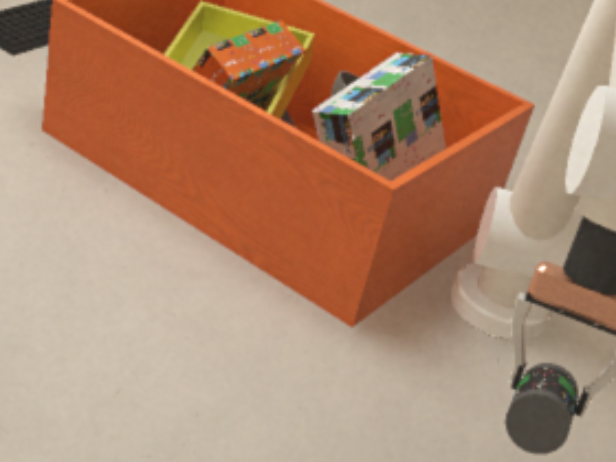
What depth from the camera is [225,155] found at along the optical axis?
144.5 centimetres

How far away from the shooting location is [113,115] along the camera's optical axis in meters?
1.551

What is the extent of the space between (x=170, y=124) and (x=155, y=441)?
48.8cm

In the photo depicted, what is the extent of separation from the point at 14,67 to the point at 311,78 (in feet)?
1.640

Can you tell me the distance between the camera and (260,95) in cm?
169.1

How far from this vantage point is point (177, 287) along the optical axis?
1.412 metres

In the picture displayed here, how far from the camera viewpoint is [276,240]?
1445 millimetres

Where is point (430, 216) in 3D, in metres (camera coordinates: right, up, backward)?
(0.166, 0.020, -1.454)

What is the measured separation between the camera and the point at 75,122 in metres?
1.605

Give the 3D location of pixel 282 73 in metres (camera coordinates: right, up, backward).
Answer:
(-0.039, 0.244, -1.662)

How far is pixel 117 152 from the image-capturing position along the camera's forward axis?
1.574 metres

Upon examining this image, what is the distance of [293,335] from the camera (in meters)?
1.380

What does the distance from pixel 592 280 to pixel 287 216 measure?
498 millimetres

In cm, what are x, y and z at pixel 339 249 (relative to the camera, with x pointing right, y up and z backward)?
(4.1, -2.4, -138.3)

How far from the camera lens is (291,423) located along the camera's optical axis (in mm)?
1247
